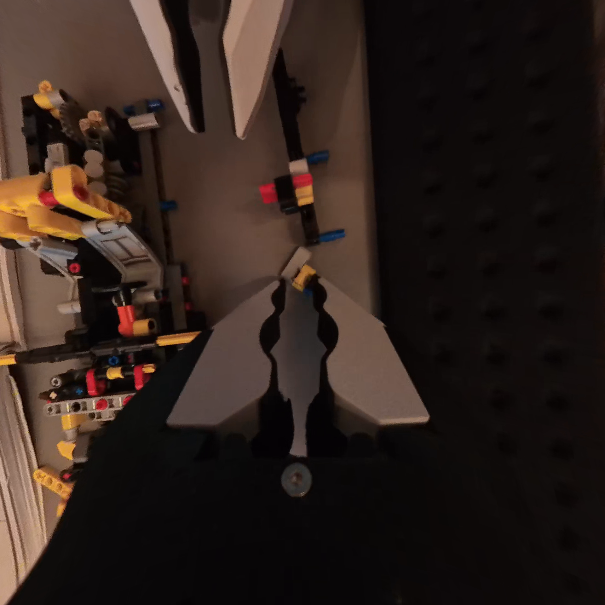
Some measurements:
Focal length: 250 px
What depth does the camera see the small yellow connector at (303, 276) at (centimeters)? roughly 14.5 cm
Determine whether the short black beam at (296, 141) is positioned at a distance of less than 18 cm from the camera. yes
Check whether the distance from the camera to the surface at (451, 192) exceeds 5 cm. yes
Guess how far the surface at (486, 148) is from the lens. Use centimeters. roughly 12.3 cm
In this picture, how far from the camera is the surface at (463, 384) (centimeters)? roughly 12.7 cm
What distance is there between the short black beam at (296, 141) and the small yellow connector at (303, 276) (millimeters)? roughly 71 mm
